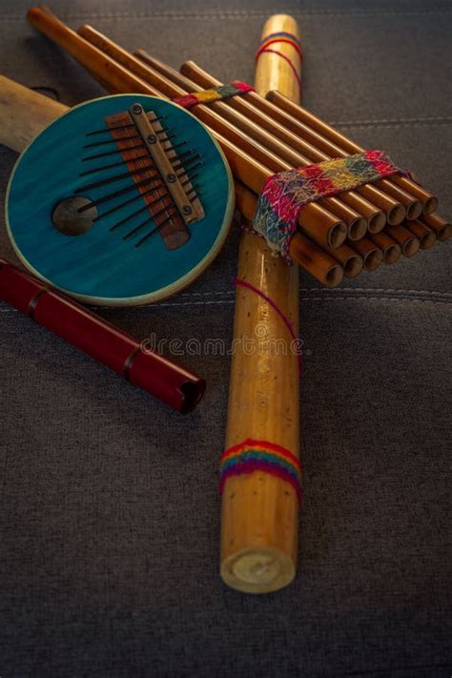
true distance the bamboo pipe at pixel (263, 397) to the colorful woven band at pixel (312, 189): 15.6cm.
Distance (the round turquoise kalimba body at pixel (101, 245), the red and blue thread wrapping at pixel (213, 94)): 16.6cm.
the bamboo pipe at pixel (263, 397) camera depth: 73.6cm.
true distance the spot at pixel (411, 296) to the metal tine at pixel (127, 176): 23.1cm.
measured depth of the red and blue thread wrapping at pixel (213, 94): 89.0cm.
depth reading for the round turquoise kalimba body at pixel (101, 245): 81.5cm.
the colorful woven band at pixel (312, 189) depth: 78.8cm.
